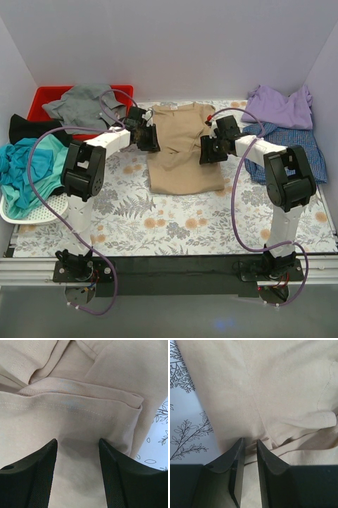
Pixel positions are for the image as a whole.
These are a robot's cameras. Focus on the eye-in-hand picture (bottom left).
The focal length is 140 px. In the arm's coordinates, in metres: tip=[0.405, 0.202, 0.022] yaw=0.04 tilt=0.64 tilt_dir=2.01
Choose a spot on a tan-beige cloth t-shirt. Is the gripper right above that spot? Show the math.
Tan-beige cloth t-shirt: pixel (54, 415)
Spot straight below the gripper: (78, 441)
Gap right in the image ~ -0.024 m
Gap up in the image ~ 0.029 m
Image right, in the arm's axes = (cos(yaw), sin(yaw)) = (cos(0.04), sin(0.04)) = (0.999, 0.040)
Image up, in the arm's axes = (-sin(yaw), cos(yaw)) = (-0.040, 0.999)
Move = gap right * image right + gap up * image up = -0.024 * (0.999, 0.040) + 0.029 * (-0.040, 0.999) = (-0.025, 0.028) m
New position = tip + move = (0.405, 0.202) + (-0.025, 0.028) = (0.380, 0.230) m
Length of the move = sqrt((-0.025)**2 + 0.028**2) = 0.038 m
Lined up (within 0.02 m)? 0.038 >= 0.02, so no
